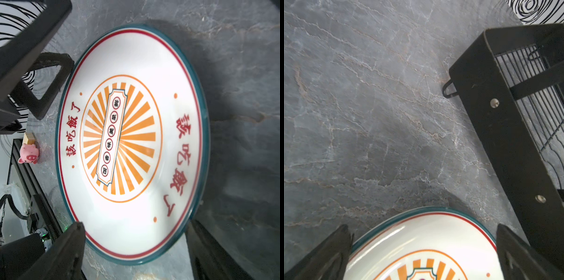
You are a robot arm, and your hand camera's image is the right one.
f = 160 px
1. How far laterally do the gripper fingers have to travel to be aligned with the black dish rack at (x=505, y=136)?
7.9 cm right
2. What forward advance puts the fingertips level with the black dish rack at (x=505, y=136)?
7.4 cm
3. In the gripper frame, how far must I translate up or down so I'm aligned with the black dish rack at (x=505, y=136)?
2.5 cm up
